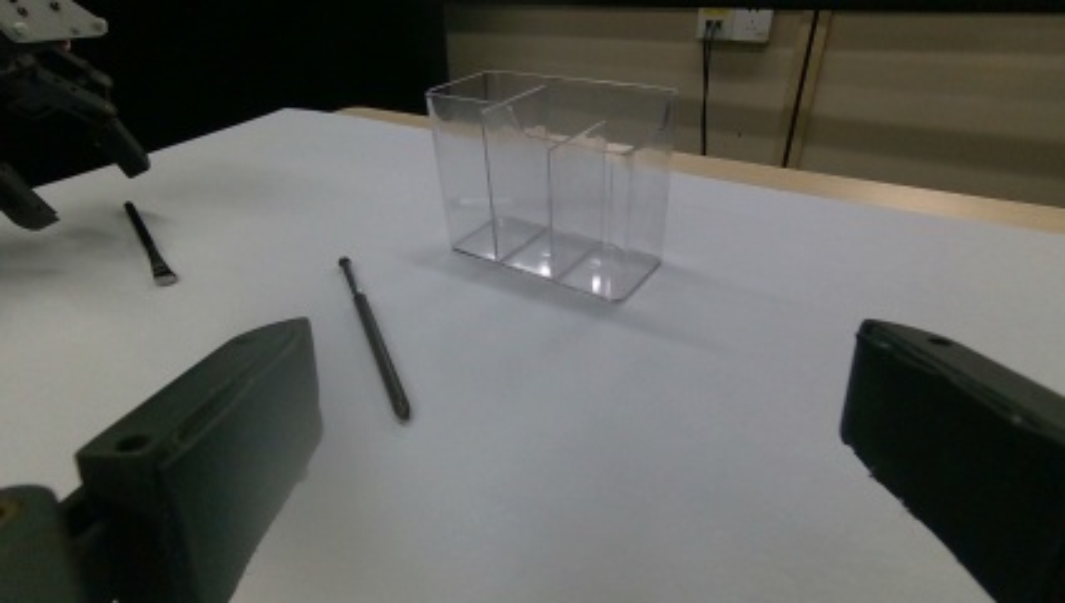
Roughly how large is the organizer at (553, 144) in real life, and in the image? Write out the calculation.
True size ~ 13.2 cm
Opposite edges: (440, 174), (667, 197)
Size in the image = sqrt((667 - 440)**2 + (197 - 174)**2) = 228 px
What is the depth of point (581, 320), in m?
0.287
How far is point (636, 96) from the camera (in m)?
0.286
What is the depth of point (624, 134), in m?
0.299
